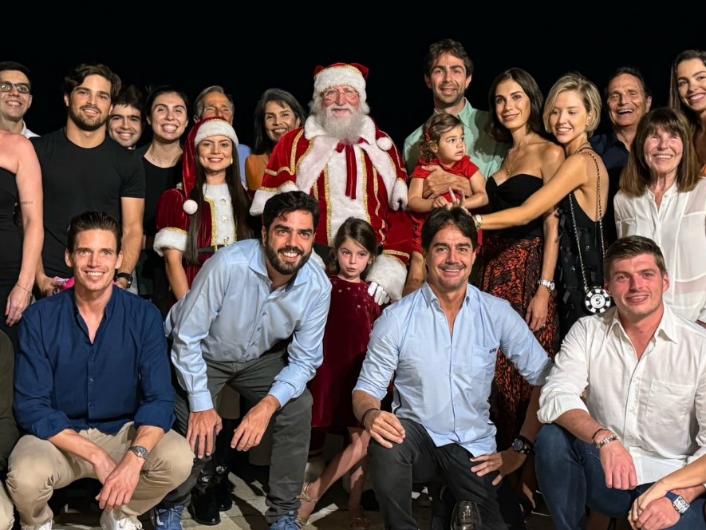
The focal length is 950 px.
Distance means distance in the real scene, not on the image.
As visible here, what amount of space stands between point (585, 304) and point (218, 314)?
4.35 ft

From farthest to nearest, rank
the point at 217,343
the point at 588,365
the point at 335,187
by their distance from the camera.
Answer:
the point at 335,187 → the point at 217,343 → the point at 588,365

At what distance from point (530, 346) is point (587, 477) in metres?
0.54

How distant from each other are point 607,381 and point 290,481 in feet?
3.64

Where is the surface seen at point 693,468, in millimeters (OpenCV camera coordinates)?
(941, 562, 2585)

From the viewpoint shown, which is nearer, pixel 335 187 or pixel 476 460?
pixel 476 460

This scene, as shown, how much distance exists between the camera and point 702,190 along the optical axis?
322cm

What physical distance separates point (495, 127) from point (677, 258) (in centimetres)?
112

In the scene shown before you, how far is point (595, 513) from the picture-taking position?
10.5 ft

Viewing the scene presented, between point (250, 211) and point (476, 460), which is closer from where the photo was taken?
point (476, 460)

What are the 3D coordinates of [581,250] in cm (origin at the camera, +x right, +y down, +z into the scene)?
(87, -6, 354)

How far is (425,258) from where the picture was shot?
316 cm

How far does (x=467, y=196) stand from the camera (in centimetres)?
390

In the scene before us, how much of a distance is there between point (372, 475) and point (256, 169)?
2010 millimetres

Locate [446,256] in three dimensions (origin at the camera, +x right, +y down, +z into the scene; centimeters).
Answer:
(30, -3, 305)

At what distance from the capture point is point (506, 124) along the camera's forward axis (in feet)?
12.8

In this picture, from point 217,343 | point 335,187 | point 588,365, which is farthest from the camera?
point 335,187

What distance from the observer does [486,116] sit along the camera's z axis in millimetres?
4384

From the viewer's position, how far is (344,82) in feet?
14.2

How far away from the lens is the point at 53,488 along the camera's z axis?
9.83 feet

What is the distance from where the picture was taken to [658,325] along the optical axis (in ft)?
9.08

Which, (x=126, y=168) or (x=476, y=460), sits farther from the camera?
(x=126, y=168)

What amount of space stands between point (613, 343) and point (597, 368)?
0.29 feet
